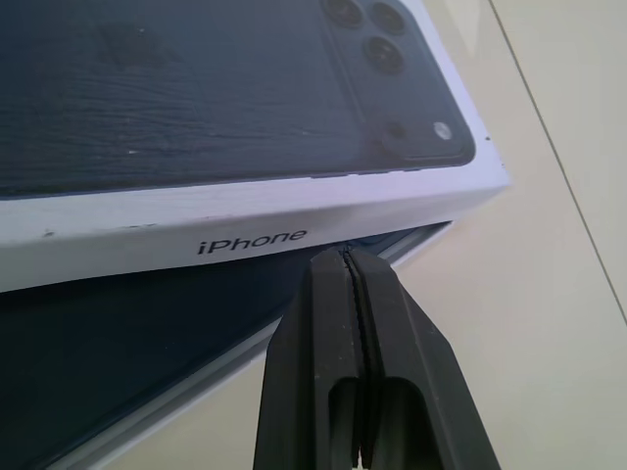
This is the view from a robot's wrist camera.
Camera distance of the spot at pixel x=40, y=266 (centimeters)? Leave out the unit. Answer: 7.8
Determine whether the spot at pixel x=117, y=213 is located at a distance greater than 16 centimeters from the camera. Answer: No
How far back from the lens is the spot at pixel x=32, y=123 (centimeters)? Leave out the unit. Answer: 7.8
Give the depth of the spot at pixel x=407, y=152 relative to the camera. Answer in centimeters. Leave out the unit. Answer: 12.0
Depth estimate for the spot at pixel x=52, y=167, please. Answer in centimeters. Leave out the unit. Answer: 7.5
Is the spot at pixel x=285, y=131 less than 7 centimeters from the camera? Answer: No
